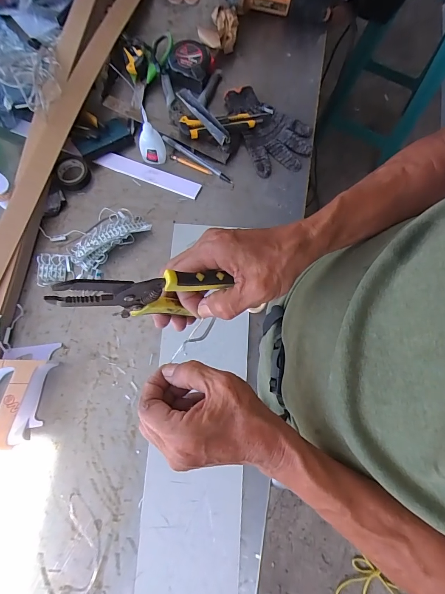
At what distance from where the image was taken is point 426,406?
0.238 metres

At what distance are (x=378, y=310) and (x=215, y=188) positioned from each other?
1.353 feet

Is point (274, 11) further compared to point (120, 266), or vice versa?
point (274, 11)

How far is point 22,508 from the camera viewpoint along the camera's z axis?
0.458m

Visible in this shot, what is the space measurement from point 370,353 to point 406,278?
67 millimetres

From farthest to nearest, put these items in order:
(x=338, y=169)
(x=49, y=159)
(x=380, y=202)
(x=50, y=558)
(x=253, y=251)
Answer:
(x=338, y=169)
(x=49, y=159)
(x=50, y=558)
(x=380, y=202)
(x=253, y=251)

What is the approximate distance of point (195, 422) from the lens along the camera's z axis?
0.253 metres

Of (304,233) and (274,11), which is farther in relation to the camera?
(274,11)

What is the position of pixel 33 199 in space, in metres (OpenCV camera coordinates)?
(-0.322, -0.166, 0.556)

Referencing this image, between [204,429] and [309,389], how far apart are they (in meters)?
0.114

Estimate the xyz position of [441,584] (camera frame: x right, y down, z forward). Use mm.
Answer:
(167, 219, 249)

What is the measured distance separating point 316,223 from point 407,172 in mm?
122

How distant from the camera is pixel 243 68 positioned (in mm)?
660

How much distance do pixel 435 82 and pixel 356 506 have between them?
1.552 metres

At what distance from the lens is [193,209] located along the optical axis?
0.584m

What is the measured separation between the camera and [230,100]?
2.058ft

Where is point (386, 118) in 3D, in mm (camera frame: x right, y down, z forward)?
(791, -860, 1579)

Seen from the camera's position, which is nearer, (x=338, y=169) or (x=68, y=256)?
(x=68, y=256)

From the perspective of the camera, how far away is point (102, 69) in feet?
2.066

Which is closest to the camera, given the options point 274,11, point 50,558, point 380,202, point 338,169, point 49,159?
point 380,202

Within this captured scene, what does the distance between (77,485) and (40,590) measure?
127 mm

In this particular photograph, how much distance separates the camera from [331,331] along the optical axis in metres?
0.297

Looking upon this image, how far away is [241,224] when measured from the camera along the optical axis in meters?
0.584
